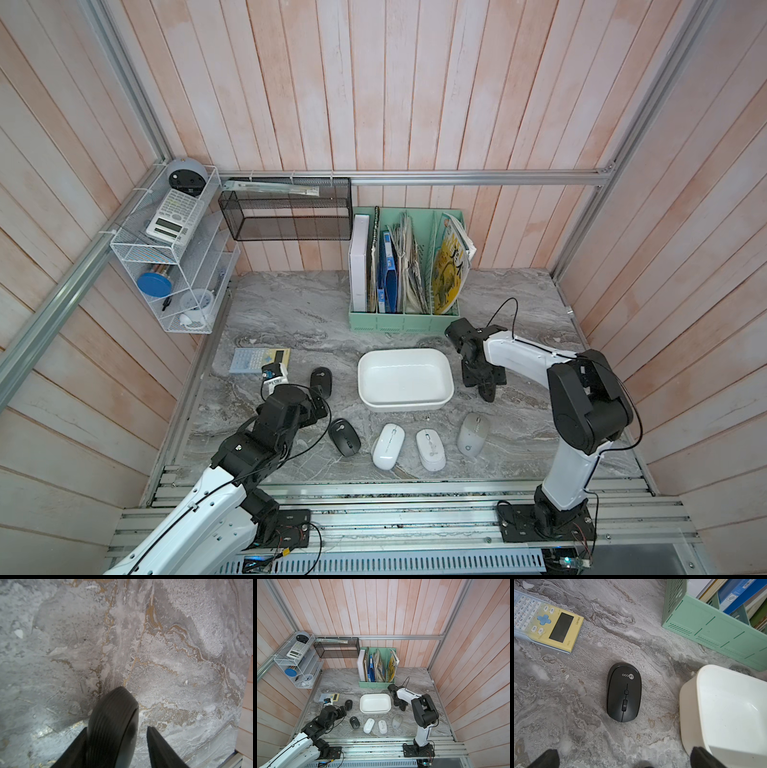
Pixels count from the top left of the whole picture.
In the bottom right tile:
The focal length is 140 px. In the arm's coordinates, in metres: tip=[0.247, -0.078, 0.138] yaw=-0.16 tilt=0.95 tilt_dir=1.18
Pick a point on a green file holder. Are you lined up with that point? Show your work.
Green file holder: pixel (710, 627)
Spot straight below the gripper: (598, 748)
Gap right in the image ≈ 0.224 m
Gap up in the image ≈ 0.227 m
Image right, in the arm's axes = (cos(yaw), sin(yaw)) = (cos(-0.16), sin(-0.16)) = (0.987, -0.159)
Image up, in the arm's axes = (-sin(yaw), cos(yaw)) = (0.159, 0.987)
Move = gap right * image right + gap up * image up = 0.224 * (0.987, -0.159) + 0.227 * (0.159, 0.987) = (0.257, 0.188) m
Target = tip + move = (0.247, -0.078) + (0.257, 0.188) = (0.504, 0.110) m
Length of the move = sqrt(0.257^2 + 0.188^2) = 0.318 m
Lined up (within 0.02 m)? 0.318 >= 0.02, so no
